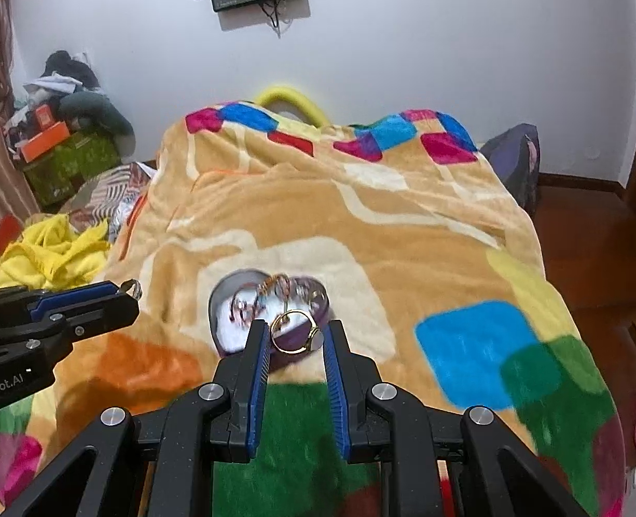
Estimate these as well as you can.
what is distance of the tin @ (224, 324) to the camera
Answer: about 24.3cm
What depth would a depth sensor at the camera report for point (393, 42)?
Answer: about 112.6cm
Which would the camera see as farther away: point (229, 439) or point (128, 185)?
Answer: point (128, 185)
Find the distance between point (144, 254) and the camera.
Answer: about 39.3cm
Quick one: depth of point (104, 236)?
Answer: about 61.6cm
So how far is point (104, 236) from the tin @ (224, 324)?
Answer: about 56.6cm
